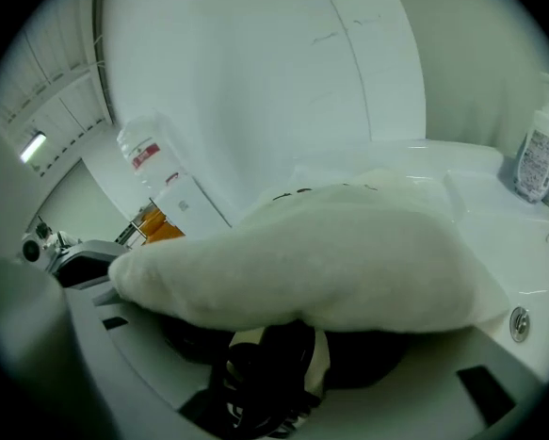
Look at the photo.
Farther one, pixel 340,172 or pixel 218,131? pixel 218,131
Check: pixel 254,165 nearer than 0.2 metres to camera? No
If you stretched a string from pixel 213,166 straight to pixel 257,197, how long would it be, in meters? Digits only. 0.261
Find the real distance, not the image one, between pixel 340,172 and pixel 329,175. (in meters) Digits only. 0.022
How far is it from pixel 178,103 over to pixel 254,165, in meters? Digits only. 0.428
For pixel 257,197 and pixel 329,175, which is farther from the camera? pixel 257,197
